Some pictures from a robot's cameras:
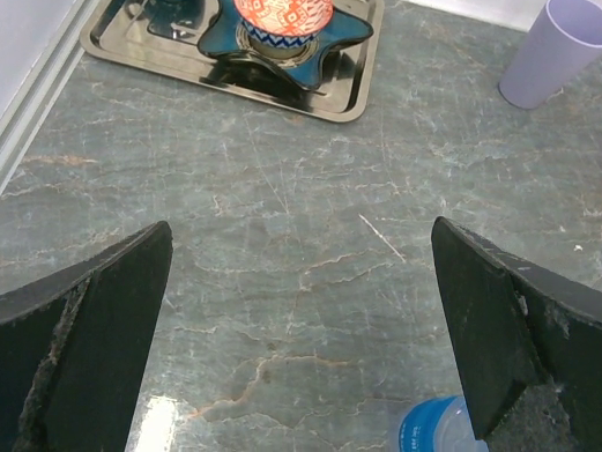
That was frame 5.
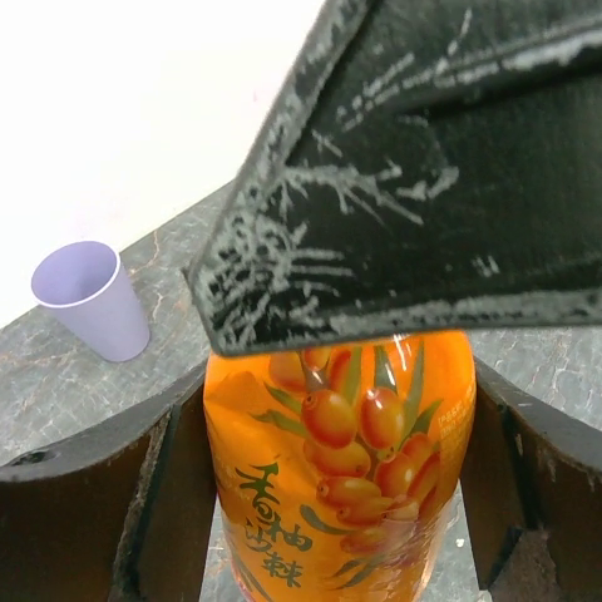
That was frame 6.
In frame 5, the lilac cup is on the right.
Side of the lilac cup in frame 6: left.
